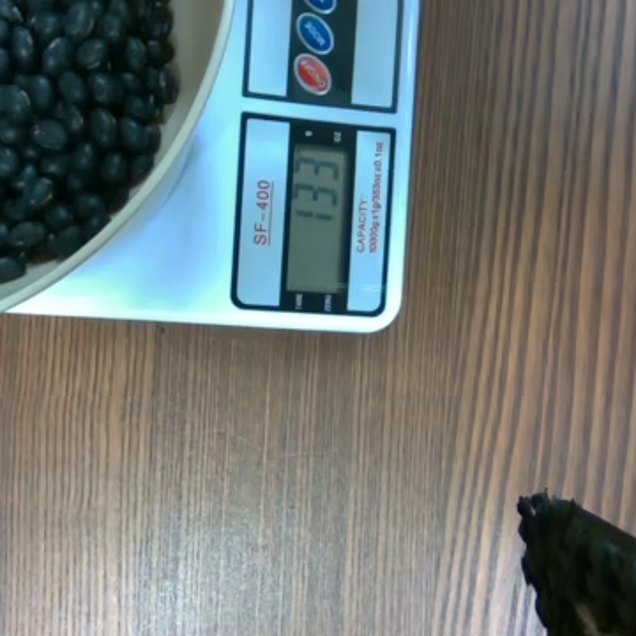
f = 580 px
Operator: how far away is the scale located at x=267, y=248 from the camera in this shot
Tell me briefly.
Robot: Depth: 0.200m.
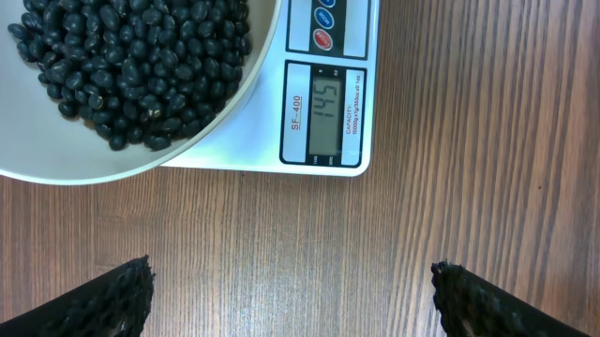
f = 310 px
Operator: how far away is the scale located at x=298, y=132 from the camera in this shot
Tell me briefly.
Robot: Depth: 0.199m.
